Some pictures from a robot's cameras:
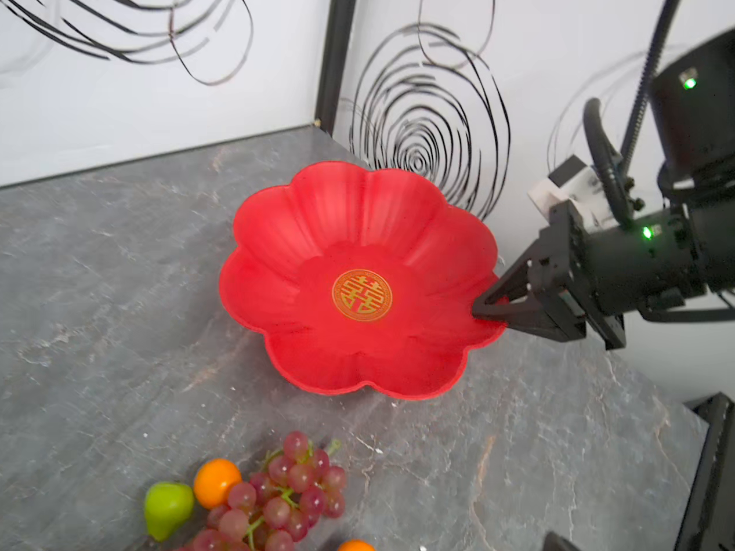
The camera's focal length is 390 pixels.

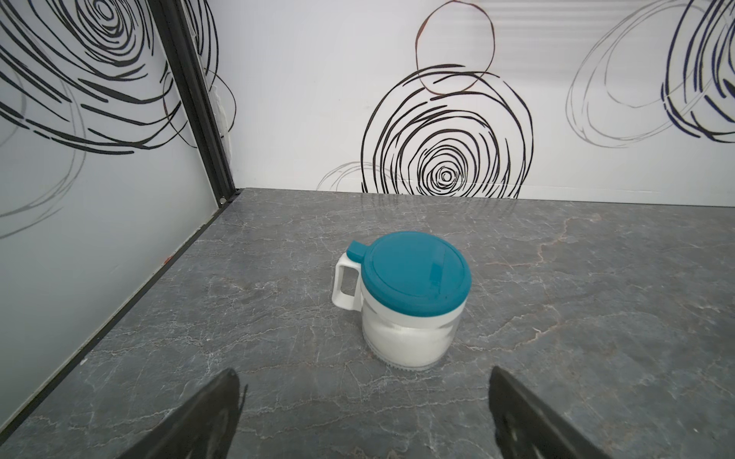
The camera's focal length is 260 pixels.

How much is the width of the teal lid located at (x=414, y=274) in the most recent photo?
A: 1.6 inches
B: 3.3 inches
B: 3.3 inches
